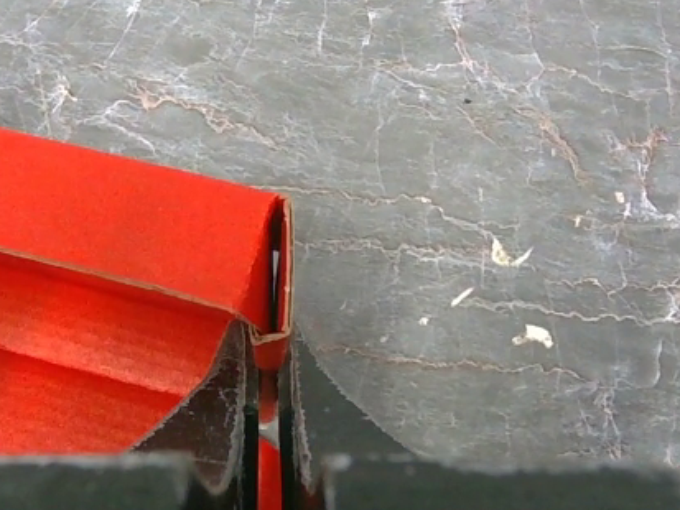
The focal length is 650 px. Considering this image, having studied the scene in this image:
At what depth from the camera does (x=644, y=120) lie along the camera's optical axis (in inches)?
8.25

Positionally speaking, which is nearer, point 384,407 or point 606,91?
point 384,407

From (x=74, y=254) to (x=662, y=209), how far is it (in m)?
0.172

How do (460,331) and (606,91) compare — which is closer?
(460,331)

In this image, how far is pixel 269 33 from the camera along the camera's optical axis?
0.685ft

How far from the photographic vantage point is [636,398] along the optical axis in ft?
0.594

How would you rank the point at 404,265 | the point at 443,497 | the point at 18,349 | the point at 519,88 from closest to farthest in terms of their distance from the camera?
1. the point at 443,497
2. the point at 18,349
3. the point at 404,265
4. the point at 519,88

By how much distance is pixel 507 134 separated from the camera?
0.669 feet

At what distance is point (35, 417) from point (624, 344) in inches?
6.34

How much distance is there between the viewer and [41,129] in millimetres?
192

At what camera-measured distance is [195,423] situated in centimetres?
8.6

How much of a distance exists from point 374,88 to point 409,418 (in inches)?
4.00

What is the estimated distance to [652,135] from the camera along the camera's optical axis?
20.8 centimetres

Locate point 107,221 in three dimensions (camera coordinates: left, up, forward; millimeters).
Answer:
(37, 5, 99)

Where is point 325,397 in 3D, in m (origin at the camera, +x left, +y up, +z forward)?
(0.002, -0.022, 0.098)

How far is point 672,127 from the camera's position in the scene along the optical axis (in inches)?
8.25

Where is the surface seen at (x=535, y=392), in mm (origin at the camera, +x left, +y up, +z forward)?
(-53, -37, 179)

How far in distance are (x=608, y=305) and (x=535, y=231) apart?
2.9 cm

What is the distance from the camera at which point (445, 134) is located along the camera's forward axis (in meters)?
0.202

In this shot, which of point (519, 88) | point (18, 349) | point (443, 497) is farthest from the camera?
point (519, 88)

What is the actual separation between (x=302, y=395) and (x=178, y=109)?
128 millimetres

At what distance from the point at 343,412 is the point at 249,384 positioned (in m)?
0.018

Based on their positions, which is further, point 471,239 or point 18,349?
point 471,239
